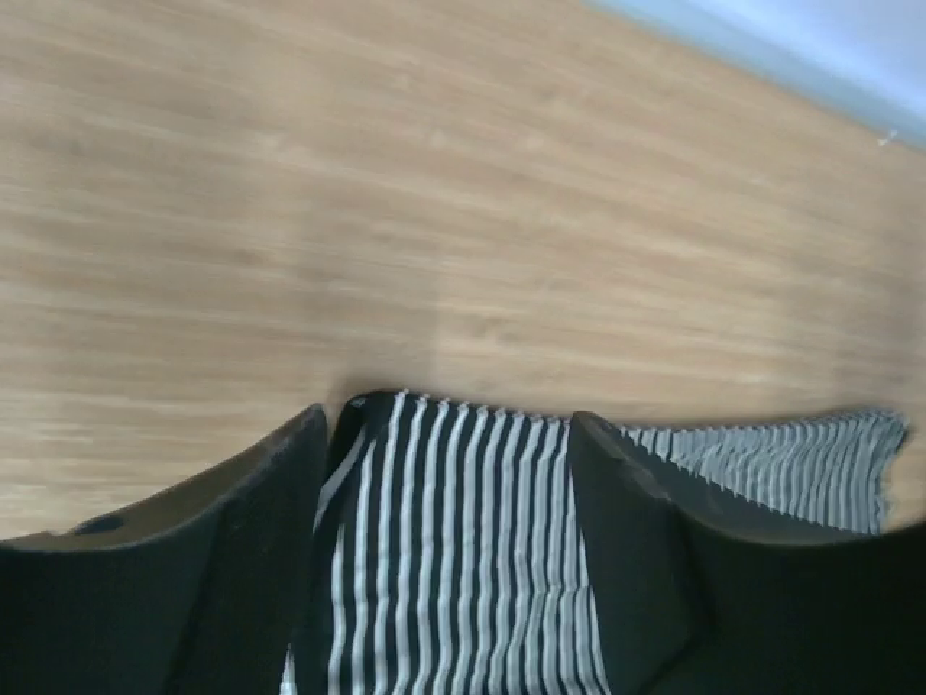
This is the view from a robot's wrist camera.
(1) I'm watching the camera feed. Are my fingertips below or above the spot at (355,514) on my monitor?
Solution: above
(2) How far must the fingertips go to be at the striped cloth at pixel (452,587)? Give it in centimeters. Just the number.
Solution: 12.9
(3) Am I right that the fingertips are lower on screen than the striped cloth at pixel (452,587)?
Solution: no
